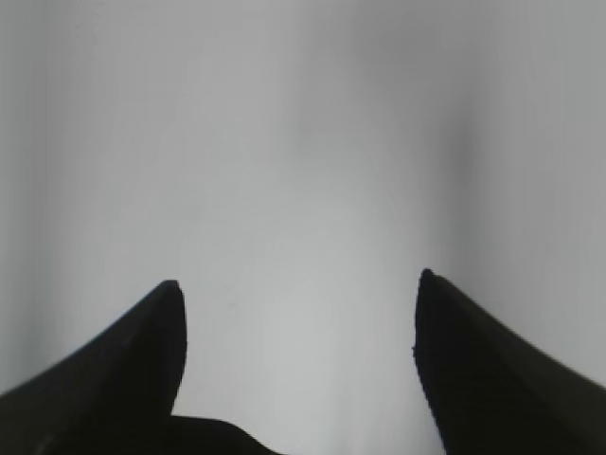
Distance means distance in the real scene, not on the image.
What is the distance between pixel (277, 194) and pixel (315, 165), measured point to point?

3.9cm.

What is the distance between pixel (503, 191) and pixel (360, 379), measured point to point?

18.7cm.

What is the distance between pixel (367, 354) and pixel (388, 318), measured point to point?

3.4cm.

